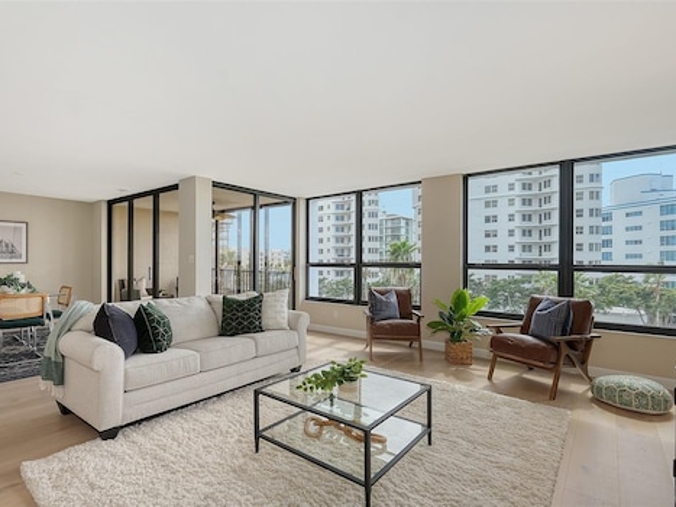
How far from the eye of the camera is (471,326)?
4.63 m

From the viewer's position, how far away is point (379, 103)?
9.21 feet

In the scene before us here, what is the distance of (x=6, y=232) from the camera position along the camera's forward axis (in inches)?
235

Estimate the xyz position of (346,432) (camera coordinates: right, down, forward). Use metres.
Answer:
(0.04, 1.06, 2.24)

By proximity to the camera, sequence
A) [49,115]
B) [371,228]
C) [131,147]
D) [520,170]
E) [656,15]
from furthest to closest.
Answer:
[371,228]
[520,170]
[131,147]
[49,115]
[656,15]

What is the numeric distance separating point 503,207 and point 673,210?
1579mm

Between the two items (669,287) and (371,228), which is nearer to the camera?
(669,287)

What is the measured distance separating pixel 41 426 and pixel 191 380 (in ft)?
3.55

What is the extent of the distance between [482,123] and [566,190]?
189cm

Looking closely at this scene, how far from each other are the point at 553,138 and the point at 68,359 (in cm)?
457

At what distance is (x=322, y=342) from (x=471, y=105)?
384 cm

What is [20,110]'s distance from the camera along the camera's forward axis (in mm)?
2724

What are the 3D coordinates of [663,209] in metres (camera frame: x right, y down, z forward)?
(3.28, -0.45, 4.08)

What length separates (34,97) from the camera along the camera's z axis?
8.26 ft

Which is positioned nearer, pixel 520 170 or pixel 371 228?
pixel 520 170

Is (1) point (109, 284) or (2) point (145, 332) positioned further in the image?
(1) point (109, 284)

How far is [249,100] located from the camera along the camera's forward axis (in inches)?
106

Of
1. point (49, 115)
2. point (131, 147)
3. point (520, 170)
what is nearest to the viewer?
point (49, 115)

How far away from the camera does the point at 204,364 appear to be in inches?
118

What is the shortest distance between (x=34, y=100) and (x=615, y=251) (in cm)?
557

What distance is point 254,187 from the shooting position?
590cm

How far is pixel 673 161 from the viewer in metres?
4.08

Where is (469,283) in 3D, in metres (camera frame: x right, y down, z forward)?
(1.74, 0.40, 5.19)
